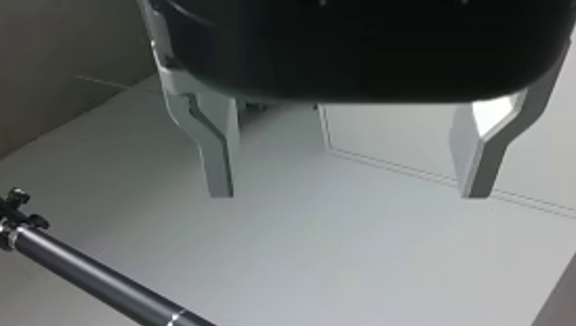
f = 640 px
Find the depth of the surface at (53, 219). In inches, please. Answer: Around 78.5in.
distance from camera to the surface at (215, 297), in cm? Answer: It's about 156.0cm away.
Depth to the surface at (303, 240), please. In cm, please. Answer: About 166.8cm.
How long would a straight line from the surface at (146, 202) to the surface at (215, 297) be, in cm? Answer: Looks like 52.0cm.
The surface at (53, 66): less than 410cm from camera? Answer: Yes
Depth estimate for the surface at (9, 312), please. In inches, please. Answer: I'd say 66.1in.
